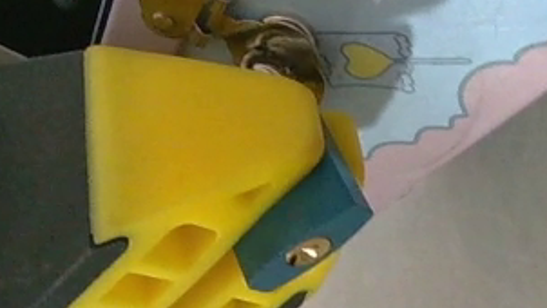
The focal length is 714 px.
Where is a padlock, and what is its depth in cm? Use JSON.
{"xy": [297, 216], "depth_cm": 11.6}
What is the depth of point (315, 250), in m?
0.12
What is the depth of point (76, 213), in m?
0.11
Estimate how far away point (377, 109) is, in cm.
13.6
